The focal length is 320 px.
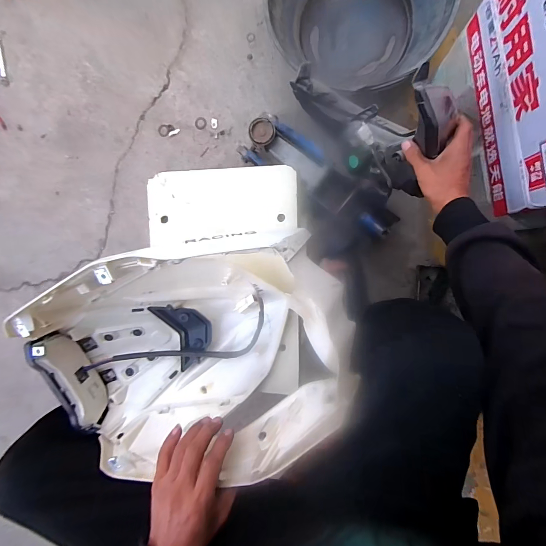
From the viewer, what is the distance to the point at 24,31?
0.923 meters

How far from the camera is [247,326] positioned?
0.492m

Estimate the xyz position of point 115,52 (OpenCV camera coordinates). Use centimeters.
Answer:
(-41.5, -58.4, 86.4)

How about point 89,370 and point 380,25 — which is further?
point 380,25

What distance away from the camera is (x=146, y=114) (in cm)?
86.5

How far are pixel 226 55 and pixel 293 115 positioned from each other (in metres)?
0.232

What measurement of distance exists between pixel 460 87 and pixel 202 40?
2.070 feet

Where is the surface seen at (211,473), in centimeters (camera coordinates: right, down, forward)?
(-6.9, 22.7, 37.3)

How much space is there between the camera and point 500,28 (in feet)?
1.381

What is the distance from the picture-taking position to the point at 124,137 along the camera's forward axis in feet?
2.911

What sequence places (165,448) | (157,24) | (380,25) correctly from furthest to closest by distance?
1. (157,24)
2. (380,25)
3. (165,448)

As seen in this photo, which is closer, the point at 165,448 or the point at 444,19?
the point at 165,448

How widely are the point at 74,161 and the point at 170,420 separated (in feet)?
2.580

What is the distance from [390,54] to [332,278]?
0.670 metres

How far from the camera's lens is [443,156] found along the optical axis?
45.2 centimetres

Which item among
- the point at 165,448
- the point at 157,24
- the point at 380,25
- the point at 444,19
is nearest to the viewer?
the point at 165,448

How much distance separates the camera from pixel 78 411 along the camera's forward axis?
460 millimetres

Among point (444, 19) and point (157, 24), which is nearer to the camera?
point (444, 19)

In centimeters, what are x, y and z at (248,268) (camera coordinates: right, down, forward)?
(-3.3, -0.7, 43.9)

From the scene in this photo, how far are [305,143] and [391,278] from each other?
35.5 cm

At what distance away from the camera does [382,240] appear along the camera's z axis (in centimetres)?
69.9

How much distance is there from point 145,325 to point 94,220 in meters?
0.581

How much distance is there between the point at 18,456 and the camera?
46.7cm
